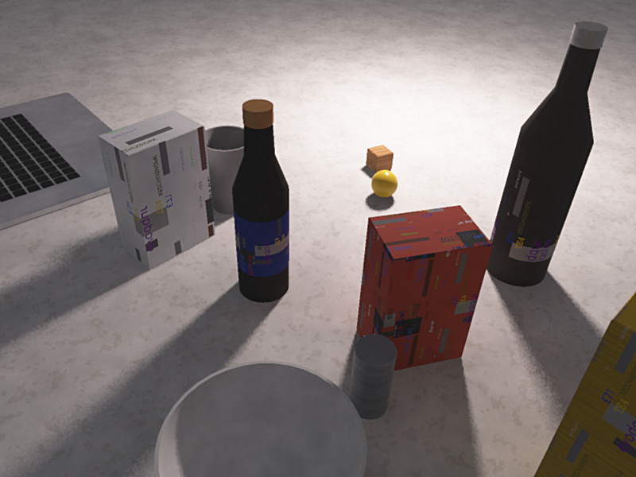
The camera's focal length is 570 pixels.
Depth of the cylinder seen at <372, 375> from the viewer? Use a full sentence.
The distance between the lens and the cylinder seen at <372, 375> is 49.7 cm.
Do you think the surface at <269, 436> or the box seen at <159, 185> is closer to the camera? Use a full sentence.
For the surface at <269, 436> versus the box seen at <159, 185>, closer to the camera is the surface at <269, 436>.
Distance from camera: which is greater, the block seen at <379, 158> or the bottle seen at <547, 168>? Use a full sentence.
From the camera's viewpoint, the farther of the block seen at <379, 158> and the bottle seen at <547, 168> is the block.
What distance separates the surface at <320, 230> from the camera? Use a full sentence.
Relative to the camera, the surface at <320, 230> sits at a depth of 77.0 cm.
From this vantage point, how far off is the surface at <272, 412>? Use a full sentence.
From the viewpoint of this photo, the surface at <272, 412> is 51.7 cm away.
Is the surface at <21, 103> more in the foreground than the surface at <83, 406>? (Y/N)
N
